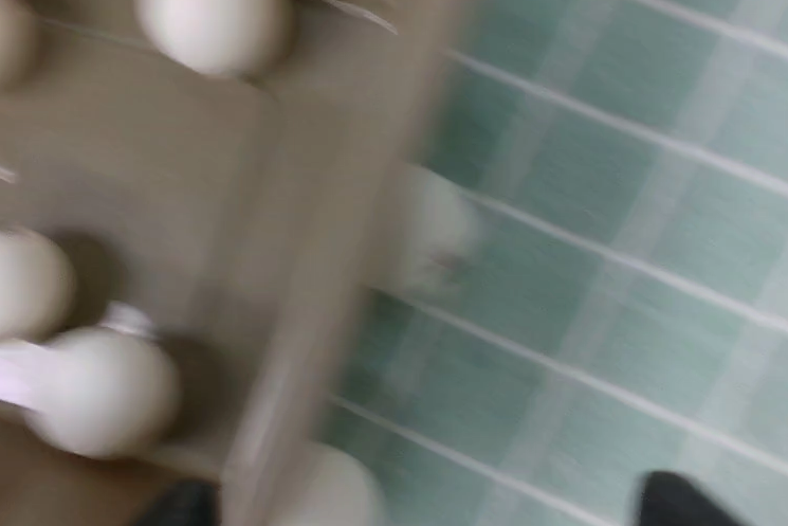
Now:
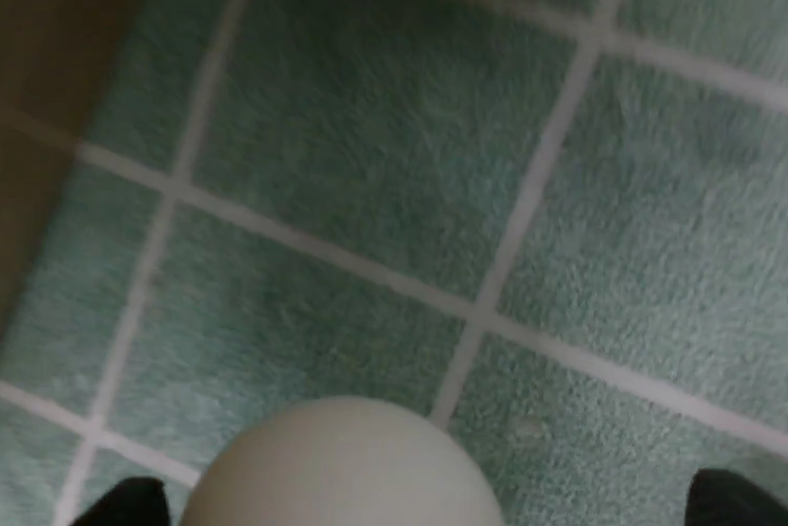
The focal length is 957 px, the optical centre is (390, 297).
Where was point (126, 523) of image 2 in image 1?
on the gripper
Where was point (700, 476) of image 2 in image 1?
on the gripper
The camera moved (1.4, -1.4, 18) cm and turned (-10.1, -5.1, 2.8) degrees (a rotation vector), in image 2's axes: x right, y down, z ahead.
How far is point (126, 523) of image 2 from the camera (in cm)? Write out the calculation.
Same point in image 1: it moves with the camera, so can't triangulate
Estimated depth ~ 10.2 cm
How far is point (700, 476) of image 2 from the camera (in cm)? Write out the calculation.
Same point in image 1: it moves with the camera, so can't triangulate
Estimated depth ~ 11.2 cm
